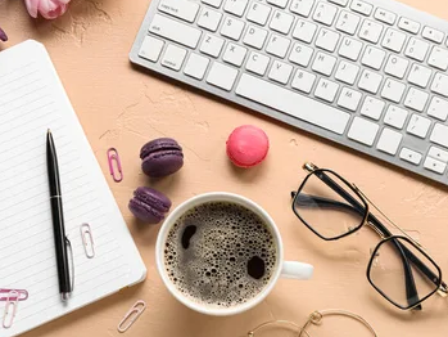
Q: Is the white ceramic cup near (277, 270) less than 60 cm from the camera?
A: No.
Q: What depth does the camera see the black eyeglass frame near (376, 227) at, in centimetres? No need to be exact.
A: Approximately 92 cm.
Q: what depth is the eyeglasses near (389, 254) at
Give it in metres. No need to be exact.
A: Approximately 0.92 m.
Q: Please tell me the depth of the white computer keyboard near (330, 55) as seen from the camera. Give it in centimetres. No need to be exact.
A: Approximately 92 cm.
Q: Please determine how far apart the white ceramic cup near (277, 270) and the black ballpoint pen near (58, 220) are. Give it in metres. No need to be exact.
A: Approximately 0.17 m.
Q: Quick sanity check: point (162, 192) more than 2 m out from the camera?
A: No.
